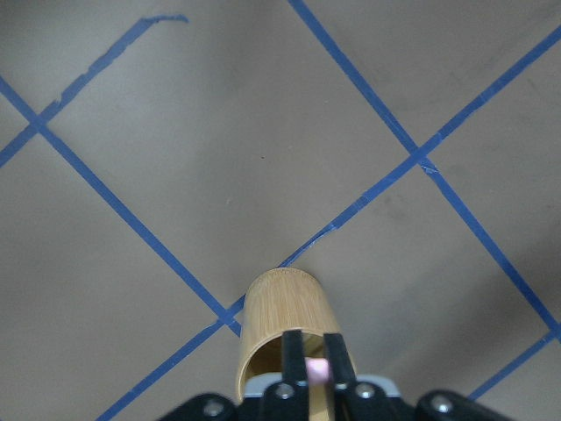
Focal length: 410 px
1. What distance is there between the point at (35,129) and the point at (259,381) in meters?
0.339 meters
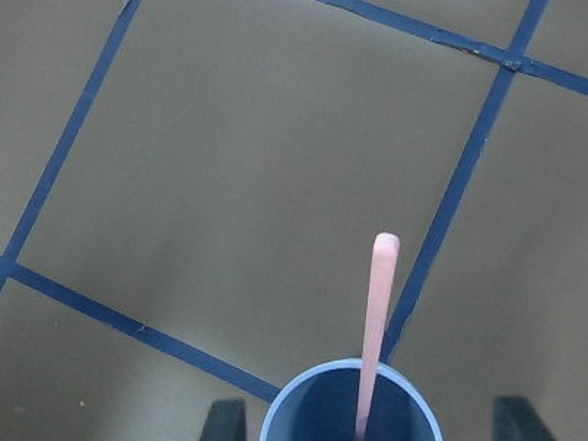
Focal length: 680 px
2. What distance is there between the point at (207,180) and the point at (485,45) in meters?
0.188 meters
